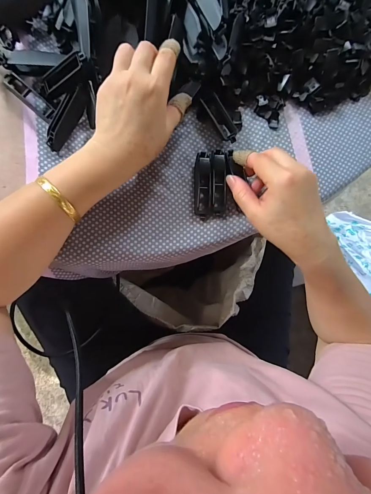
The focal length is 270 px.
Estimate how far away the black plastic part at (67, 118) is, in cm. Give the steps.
Edges: (86, 85), (50, 148)
Actual size ≈ 8.0 cm
Apparent size = sqrt((86 - 50)^2 + (148 - 85)^2) = 73 px
Depth = focal length * actual size / apparent size = 270 * 8.0 / 73 = 29.6 cm
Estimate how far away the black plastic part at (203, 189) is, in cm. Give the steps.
Edges: (202, 152), (202, 219)
Actual size ≈ 7.7 cm
Apparent size = 219 - 152 = 67 px
Depth = focal length * actual size / apparent size = 270 * 7.7 / 67 = 31.0 cm
